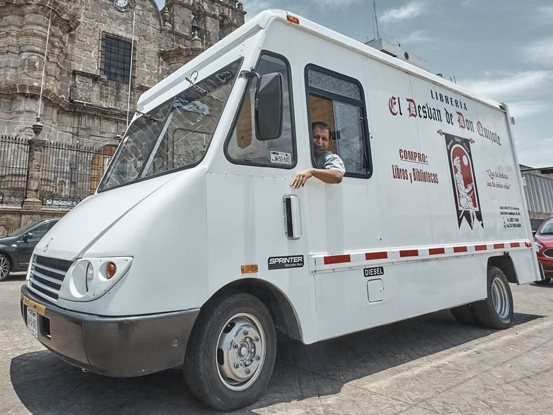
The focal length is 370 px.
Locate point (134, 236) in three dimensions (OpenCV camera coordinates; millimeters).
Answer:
(-894, 182, 2322)

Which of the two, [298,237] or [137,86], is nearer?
[298,237]

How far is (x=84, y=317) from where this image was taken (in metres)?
2.23

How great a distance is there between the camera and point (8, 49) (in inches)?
649

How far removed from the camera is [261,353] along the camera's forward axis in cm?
284

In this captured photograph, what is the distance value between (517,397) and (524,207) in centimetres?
405

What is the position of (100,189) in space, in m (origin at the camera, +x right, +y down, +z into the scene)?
(-1.88, -0.19, 3.93)

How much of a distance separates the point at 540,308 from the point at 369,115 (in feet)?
18.8

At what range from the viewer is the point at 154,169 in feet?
10.5

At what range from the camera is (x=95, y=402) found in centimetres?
279

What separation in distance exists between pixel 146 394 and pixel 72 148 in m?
14.3

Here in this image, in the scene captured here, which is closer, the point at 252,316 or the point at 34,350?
the point at 252,316

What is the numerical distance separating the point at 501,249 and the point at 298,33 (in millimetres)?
4164

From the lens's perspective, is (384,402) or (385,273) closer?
(384,402)

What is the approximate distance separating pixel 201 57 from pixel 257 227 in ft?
6.21

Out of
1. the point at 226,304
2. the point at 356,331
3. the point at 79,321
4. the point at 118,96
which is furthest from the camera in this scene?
the point at 118,96

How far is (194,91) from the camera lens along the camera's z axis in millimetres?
3377

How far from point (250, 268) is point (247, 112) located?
1.22 metres

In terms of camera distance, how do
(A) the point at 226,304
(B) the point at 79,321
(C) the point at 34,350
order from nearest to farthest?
(B) the point at 79,321, (A) the point at 226,304, (C) the point at 34,350

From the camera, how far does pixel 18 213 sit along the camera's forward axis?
12483 mm

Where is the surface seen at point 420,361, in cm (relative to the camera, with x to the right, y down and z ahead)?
(153, 164, 394)

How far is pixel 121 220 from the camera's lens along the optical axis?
2.47 metres

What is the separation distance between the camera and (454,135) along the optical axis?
508 centimetres
